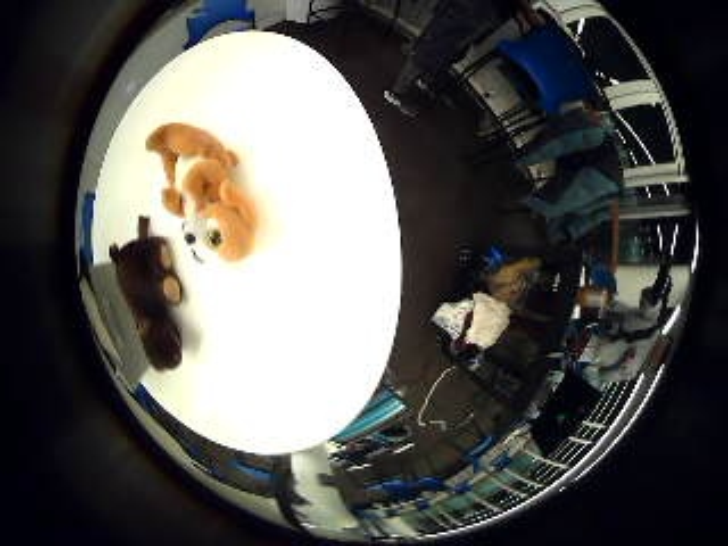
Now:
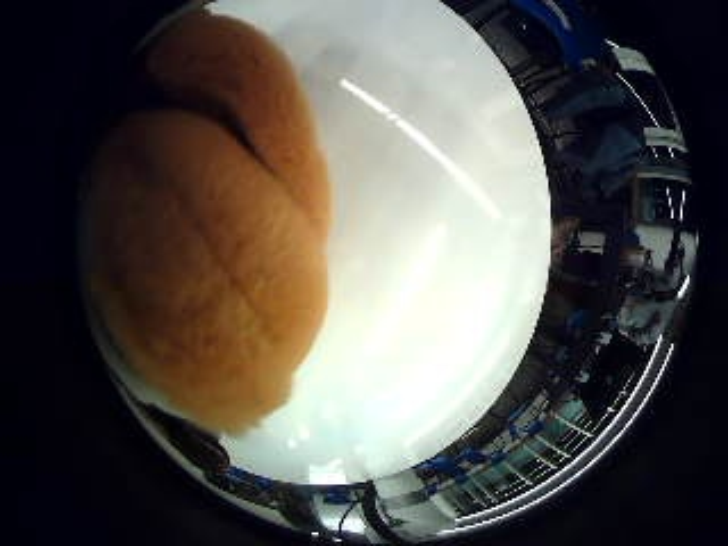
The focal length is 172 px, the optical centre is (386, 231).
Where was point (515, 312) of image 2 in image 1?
[358, 300]
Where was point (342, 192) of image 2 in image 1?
[268, 223]
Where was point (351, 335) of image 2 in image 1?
[263, 275]
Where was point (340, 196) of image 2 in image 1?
[267, 225]
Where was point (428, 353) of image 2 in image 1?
[295, 299]
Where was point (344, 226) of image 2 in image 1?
[267, 234]
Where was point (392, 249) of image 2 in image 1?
[281, 245]
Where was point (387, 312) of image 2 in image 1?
[277, 270]
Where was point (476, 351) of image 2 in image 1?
[327, 313]
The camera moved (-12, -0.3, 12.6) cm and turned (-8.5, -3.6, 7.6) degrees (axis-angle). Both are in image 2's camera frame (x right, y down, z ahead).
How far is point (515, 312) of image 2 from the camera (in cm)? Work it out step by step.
In image 1: (358, 300)
Lens distortion: too large to triangulate
Depth ≈ 11.2 cm
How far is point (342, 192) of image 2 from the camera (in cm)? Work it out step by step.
In image 1: (268, 223)
Lens distortion: too large to triangulate
Depth ≈ 6.8 cm
